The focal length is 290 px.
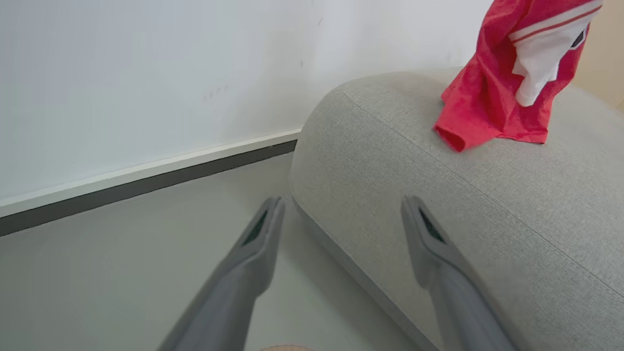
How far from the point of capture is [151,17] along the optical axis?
0.446 meters

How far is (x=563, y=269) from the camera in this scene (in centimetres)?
27.5

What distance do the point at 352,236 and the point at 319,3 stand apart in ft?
1.595

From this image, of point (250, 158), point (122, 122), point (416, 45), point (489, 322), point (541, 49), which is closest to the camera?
point (489, 322)

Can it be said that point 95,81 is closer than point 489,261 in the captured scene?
No

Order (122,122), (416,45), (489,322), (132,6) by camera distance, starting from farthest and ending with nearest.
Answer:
1. (416,45)
2. (122,122)
3. (132,6)
4. (489,322)

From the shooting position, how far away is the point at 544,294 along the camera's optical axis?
280 millimetres

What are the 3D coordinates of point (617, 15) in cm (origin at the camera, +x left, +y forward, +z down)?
(-124.7, 102.8, -66.2)

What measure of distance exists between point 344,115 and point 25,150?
478mm

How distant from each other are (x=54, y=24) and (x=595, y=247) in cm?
69.7

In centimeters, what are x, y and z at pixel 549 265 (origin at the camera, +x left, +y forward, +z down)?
(-25.4, 28.1, 9.6)

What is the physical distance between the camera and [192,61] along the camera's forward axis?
524mm

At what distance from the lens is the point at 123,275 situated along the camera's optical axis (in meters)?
0.484

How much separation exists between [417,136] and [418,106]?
0.211ft

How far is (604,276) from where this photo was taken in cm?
26.2

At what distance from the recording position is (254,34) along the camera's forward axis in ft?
1.852

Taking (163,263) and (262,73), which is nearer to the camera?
(163,263)

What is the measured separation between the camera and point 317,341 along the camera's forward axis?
46.5cm

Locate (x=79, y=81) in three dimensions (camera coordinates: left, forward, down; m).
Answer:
(0.338, 0.439, -0.137)

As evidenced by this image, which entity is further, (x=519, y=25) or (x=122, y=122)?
(x=122, y=122)

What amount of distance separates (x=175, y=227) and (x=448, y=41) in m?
1.081

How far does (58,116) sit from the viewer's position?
17.65 inches

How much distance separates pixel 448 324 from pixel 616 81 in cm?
170.8
